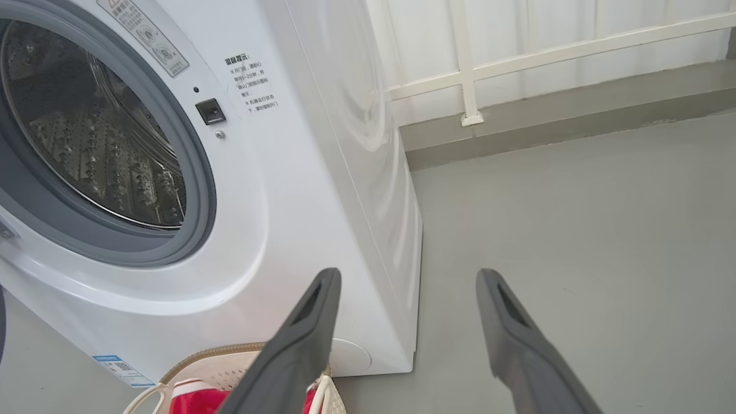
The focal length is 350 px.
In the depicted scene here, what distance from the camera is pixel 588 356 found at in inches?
18.45

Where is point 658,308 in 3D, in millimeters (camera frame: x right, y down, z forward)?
(454, 158, 488)

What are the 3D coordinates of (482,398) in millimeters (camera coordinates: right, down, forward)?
(165, 278, 472)

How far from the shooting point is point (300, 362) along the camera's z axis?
7.7cm

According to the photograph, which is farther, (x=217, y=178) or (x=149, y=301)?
(x=149, y=301)

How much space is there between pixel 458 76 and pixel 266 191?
879 mm

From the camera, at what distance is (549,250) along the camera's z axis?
66.2 cm

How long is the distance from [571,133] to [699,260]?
559mm

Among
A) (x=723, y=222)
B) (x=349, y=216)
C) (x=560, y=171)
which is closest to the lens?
(x=349, y=216)

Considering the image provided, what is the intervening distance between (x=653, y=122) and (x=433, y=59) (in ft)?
2.210

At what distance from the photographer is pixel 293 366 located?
74 millimetres

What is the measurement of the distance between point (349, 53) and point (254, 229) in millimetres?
264

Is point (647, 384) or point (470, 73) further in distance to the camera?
point (470, 73)

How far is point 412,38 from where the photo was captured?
107.7 centimetres

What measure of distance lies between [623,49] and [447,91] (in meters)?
0.539

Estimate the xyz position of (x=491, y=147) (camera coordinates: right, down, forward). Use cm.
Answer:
(38.7, -18.8, 105.8)

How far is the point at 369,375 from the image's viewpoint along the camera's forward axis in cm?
56.7

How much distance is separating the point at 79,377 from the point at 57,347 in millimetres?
215

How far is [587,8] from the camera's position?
96.3cm

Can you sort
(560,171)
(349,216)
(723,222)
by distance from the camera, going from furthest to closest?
(560,171) > (723,222) > (349,216)

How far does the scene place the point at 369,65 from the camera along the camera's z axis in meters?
0.577

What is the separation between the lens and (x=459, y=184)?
0.982 metres

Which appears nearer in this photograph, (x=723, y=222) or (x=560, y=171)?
(x=723, y=222)
